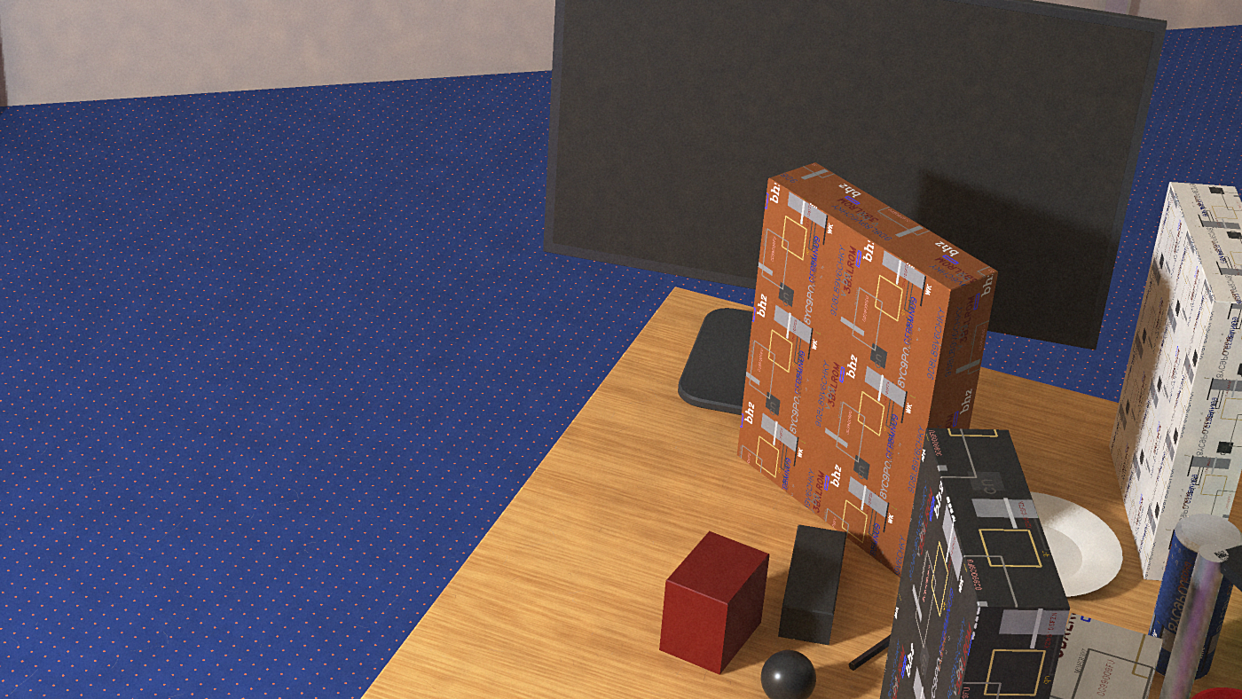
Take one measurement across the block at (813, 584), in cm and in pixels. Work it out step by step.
Physical size ≈ 4.1 cm
Edge pixels: (787, 580), (838, 588)
Size in the image = √((838 − 787)² + (588 − 580)²) = 52 px
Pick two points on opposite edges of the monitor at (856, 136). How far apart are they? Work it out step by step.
Physical size ≈ 52.1 cm
Edge pixels: (552, 82), (1131, 185)
Size in the image = √((1131 − 552)² + (185 − 82)²) = 588 px
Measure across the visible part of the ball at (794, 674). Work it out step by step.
Physical size ≈ 4.1 cm
Edge pixels: (761, 674), (815, 674)
Size in the image = 815 − 761 = 54 px
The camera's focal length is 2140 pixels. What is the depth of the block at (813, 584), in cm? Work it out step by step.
Distance = focal length × physical size ÷ size in the image = 2140 × 4.1 ÷ 52 = 168.7 cm
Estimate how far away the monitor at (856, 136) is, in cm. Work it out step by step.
Distance = focal length × physical size ÷ size in the image = 2140 × 52.1 ÷ 588 = 189.6 cm
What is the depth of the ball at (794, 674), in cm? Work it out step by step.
Distance = focal length × physical size ÷ size in the image = 2140 × 4.1 ÷ 54 = 162.5 cm
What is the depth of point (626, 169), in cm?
196.5
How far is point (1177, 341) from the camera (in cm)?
176.0
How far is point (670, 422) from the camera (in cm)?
196.4
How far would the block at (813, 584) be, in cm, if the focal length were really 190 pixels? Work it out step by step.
Distance = focal length × physical size ÷ size in the image = 190 × 4.1 ÷ 52 = 15.0 cm
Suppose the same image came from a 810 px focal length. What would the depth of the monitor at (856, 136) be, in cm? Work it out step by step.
Distance = focal length × physical size ÷ size in the image = 810 × 52.1 ÷ 588 = 71.8 cm
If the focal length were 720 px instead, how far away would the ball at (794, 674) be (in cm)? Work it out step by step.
Distance = focal length × physical size ÷ size in the image = 720 × 4.1 ÷ 54 = 54.7 cm
